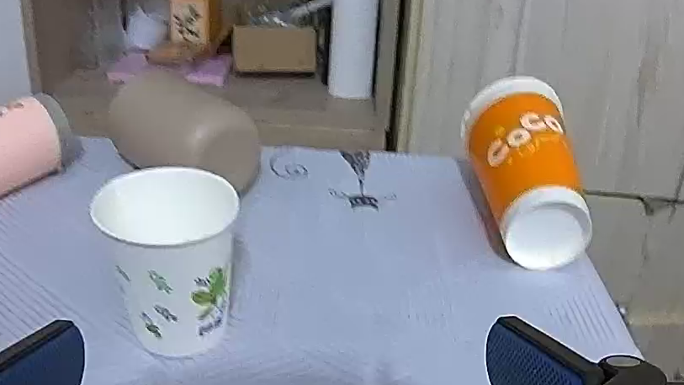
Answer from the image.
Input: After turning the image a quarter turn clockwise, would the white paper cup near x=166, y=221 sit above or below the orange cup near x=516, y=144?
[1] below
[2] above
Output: [2] above
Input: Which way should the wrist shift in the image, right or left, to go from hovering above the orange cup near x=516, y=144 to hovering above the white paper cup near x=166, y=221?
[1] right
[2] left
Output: [2] left
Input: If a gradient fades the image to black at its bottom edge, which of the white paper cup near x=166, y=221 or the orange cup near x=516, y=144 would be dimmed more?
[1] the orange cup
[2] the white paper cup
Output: [2] the white paper cup
